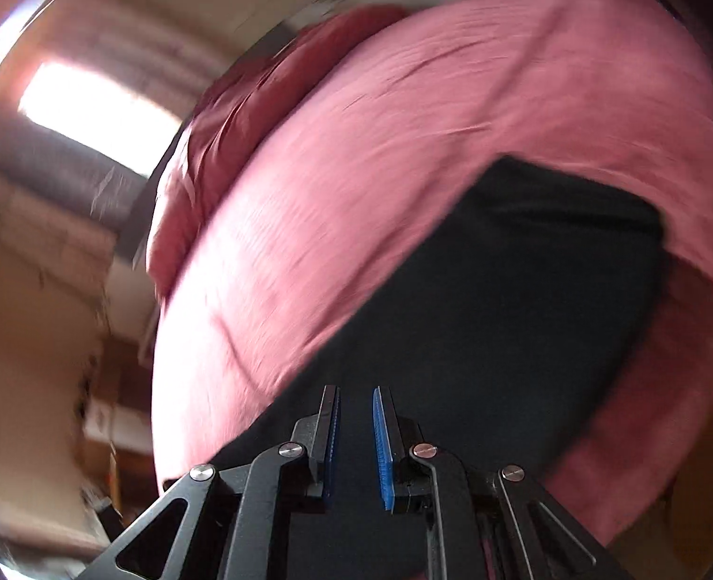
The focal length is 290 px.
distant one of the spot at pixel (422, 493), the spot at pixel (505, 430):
The spot at pixel (505, 430)
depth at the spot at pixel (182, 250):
103.2 centimeters
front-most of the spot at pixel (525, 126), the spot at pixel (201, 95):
The spot at pixel (525, 126)
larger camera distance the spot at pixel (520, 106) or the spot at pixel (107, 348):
The spot at pixel (107, 348)
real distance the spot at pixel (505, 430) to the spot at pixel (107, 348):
246.8 centimeters
